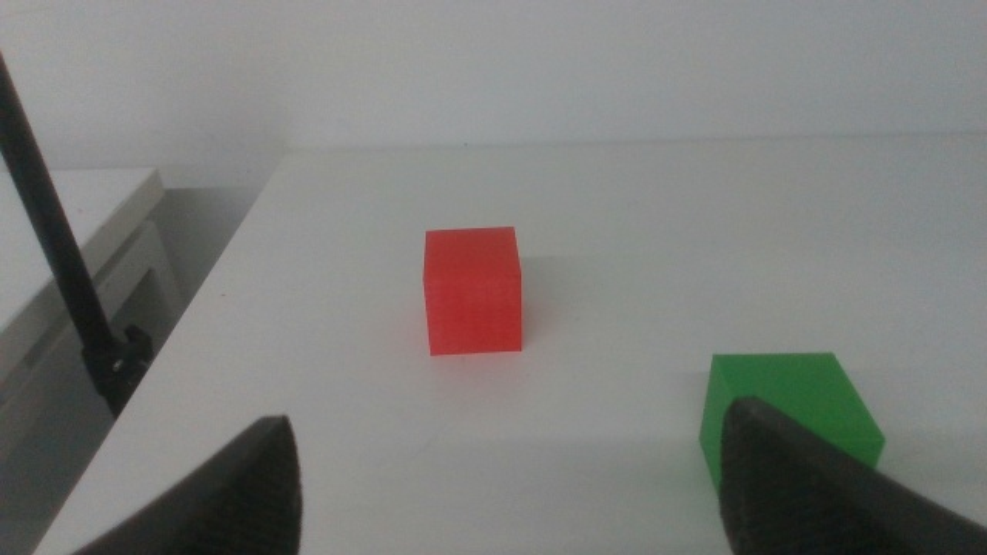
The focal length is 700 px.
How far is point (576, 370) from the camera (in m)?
0.372
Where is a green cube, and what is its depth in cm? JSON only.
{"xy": [799, 383], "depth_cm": 29.0}
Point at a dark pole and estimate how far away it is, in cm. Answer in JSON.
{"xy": [64, 245], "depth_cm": 43.3}
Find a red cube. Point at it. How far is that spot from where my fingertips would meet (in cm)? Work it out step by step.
Where the fingertips would meet: at (516, 458), depth ≈ 11.9 cm
Red cube: at (472, 290), depth ≈ 35.7 cm
Forward = object depth - fingertip depth = 35.7 - 11.9 = 23.8 cm
Right of the fingertips ≈ -1.5 cm
Down from the fingertips ≈ -2.4 cm
Straight-line distance = sqrt(forward^2 + right^2 + down^2) = sqrt(23.8^2 + (-1.5)^2 + (-2.4)^2) = 24.0 cm
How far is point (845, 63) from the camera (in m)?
0.593
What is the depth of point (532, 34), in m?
0.590
